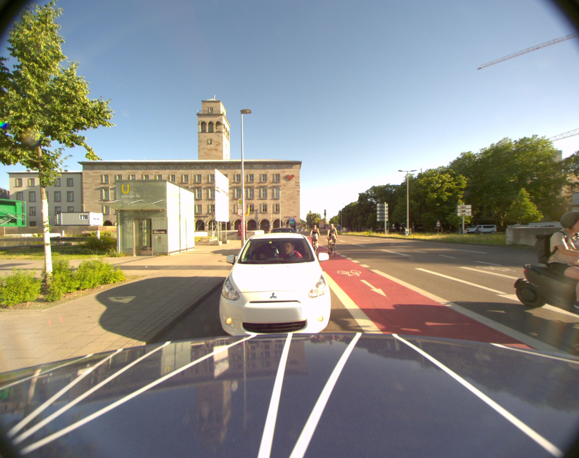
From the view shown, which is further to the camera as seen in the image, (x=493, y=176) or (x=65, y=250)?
(x=493, y=176)

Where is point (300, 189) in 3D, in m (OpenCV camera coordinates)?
(2.82, -11.65, 56.28)

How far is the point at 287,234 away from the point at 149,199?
7.98m

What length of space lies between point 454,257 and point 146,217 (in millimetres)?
16229

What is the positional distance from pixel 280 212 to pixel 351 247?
40.8 m

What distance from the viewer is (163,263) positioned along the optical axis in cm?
968

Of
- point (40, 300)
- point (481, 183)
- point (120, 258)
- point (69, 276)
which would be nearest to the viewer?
point (40, 300)

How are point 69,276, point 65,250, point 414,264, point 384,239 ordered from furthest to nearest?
point 384,239
point 65,250
point 414,264
point 69,276

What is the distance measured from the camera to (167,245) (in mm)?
11347

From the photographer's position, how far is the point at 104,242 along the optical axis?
13982mm

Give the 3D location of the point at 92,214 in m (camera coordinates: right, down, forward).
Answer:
(-43.50, -3.77, 44.73)

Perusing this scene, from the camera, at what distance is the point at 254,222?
59697 millimetres

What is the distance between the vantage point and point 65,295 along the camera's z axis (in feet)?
15.0

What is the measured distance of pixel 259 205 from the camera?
2200 inches

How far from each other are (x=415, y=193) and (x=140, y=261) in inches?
2341

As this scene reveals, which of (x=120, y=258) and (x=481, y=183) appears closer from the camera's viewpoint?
(x=120, y=258)

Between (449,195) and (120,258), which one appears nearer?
(120,258)

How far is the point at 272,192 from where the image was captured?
5592 cm

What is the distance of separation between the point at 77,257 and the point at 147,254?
141 inches

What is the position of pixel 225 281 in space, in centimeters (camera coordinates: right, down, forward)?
(-101, 78, 316)

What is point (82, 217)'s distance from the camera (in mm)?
44265

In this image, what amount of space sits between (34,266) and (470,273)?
17.2 meters

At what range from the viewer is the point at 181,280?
6433mm
